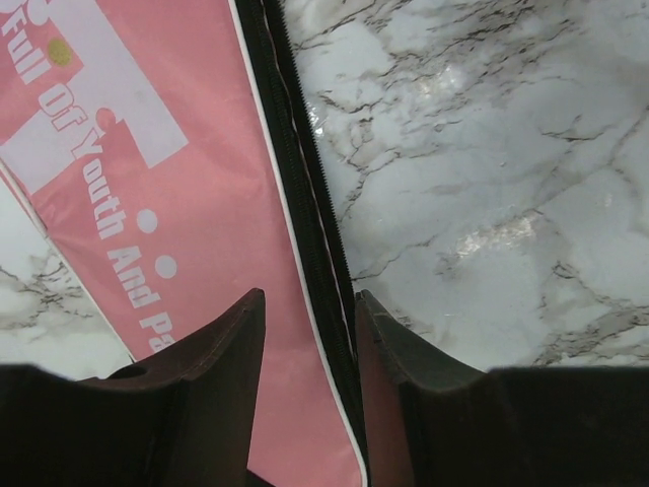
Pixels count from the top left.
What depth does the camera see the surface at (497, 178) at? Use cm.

approx. 20.4 cm

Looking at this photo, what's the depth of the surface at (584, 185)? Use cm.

approx. 20.0 cm

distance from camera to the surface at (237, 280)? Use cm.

approx. 19.2 cm

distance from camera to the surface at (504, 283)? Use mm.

approx. 216 mm

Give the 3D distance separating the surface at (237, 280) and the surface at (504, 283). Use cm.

approx. 14.2 cm

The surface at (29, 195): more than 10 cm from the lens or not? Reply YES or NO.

YES

